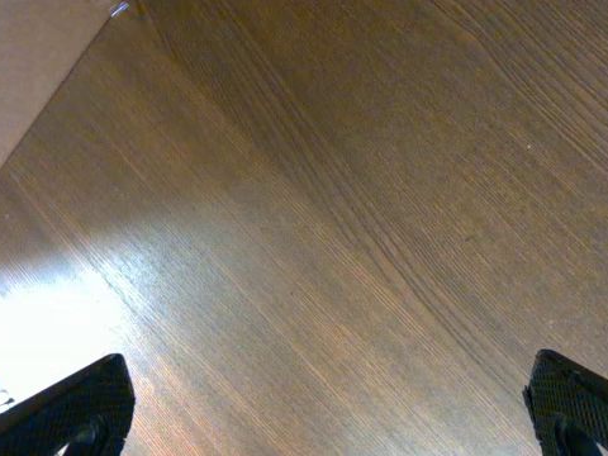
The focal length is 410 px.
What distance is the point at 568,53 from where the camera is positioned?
282 millimetres

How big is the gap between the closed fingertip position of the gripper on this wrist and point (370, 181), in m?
0.251

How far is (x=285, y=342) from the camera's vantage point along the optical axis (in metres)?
0.362

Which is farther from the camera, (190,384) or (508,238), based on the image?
(190,384)

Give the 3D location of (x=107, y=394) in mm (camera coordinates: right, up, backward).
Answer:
(-41, -35, -89)

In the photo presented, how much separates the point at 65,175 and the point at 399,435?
392 mm

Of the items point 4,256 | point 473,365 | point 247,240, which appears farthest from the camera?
point 4,256

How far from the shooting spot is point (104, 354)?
0.418 m

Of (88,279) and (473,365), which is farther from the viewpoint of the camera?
(88,279)

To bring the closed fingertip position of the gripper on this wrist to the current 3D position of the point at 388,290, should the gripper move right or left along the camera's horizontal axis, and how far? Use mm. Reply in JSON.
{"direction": "right", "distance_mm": 63}

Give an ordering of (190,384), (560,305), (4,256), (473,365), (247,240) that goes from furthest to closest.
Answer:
(4,256), (190,384), (247,240), (473,365), (560,305)

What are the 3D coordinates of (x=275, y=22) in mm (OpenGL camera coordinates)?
(-23, 171, -344)

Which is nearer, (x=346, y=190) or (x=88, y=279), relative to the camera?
(x=346, y=190)

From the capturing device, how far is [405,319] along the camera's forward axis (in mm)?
330

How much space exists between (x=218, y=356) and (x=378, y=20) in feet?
1.044

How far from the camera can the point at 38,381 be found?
44.5cm

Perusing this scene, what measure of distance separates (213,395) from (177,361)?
0.152 ft

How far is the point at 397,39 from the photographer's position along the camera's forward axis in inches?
12.47

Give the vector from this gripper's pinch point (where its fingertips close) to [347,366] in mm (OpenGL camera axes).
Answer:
(31, -84, -252)

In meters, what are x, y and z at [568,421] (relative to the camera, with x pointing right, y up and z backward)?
(0.052, -0.038, -0.077)

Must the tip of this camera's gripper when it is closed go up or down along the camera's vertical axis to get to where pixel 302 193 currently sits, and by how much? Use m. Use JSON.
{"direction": "up", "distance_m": 0.063}

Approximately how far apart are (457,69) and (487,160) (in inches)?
2.88

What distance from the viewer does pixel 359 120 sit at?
0.330 metres

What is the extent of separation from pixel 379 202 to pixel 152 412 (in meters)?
0.298

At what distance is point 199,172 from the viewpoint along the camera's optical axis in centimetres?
37.4

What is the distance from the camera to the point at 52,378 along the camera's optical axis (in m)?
0.439

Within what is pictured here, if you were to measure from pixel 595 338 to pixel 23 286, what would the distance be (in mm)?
528
